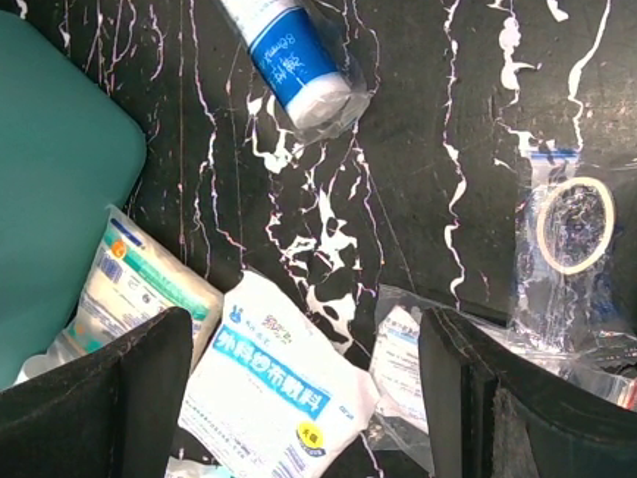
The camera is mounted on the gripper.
In this photo, of the surface at (15,417) and the surface at (443,173), the one closer to the camera is the surface at (15,417).
The surface at (342,18) lies at roughly 26.8 centimeters from the camera.
The surface at (278,342) is at a depth of 27.8 centimeters.
The camera is separated from the surface at (496,75) by 23.7 centimeters.
The z-distance from the camera to the surface at (463,254) is 25.2 centimeters.
